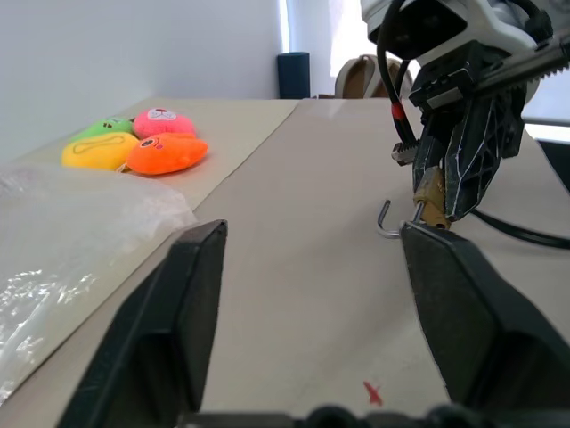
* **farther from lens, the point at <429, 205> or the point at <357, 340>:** the point at <357, 340>
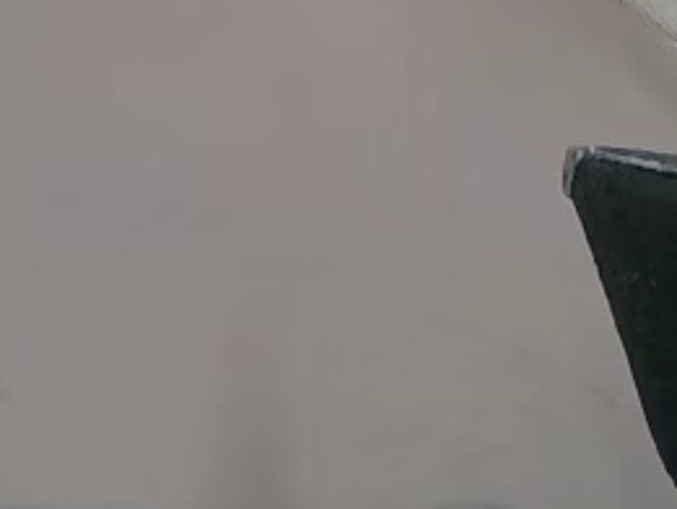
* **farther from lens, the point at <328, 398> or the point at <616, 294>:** the point at <328, 398>
